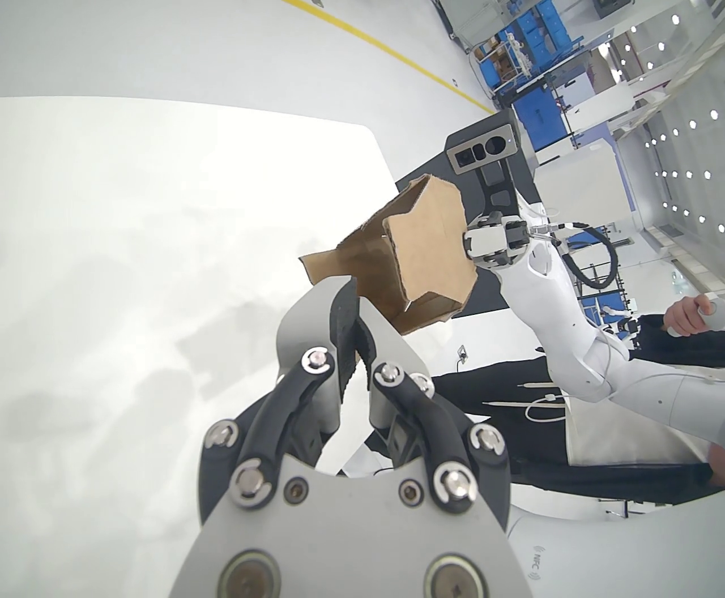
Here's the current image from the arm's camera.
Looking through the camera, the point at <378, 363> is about 93 mm away.
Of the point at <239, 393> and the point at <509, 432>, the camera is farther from the point at <509, 432>.
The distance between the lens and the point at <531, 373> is 772 mm.
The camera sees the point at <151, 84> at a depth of 960 mm.
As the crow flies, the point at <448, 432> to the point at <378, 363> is 32 mm.
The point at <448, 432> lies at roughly 70 mm from the camera.
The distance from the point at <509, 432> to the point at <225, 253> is 840 mm.
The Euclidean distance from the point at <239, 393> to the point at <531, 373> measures 797 mm.
